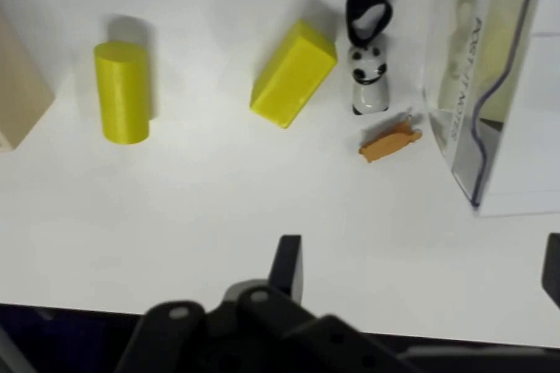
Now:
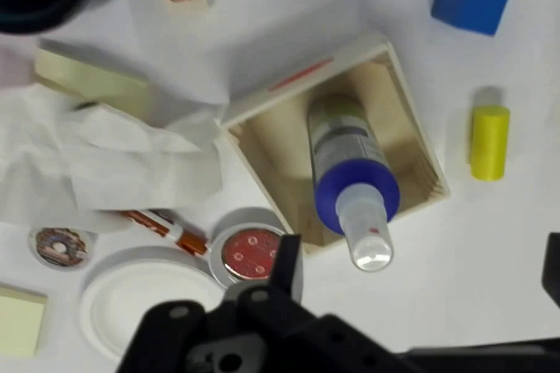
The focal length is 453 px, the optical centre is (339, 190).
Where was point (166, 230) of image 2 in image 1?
out of view
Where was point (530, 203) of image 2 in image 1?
[208, 181]
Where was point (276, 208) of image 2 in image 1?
out of view
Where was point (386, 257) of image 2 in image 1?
out of view
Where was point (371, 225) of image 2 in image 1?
out of view
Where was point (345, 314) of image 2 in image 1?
out of view
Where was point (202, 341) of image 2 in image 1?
on the gripper
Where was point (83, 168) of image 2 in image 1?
out of view
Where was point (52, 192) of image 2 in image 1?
out of view
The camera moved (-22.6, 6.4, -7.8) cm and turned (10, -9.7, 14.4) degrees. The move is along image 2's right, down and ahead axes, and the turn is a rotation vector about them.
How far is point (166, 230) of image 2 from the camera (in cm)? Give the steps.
Match in image 1: out of view, so can't triangulate
Estimated depth ≈ 40.6 cm
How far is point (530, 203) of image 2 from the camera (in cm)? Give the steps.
Match in image 1: (208, 181)
Lens distortion: small
Corrected for the turn = (208, 181) rotated by (-10, 9.7, -14.4) degrees = (298, 282)
Parallax in x = 298 - 530 = -232 px
Pixels from centre = 298 - 339 = -41 px
Depth = (focal length * move right - pixels from centre * move ahead) / parallax = (453 * (-22.6) - (-41) * (-7.8)) / (-232) = (-10237.8 - 319.8) / (-232) = -10557.6 / (-232) = 45.5 cm
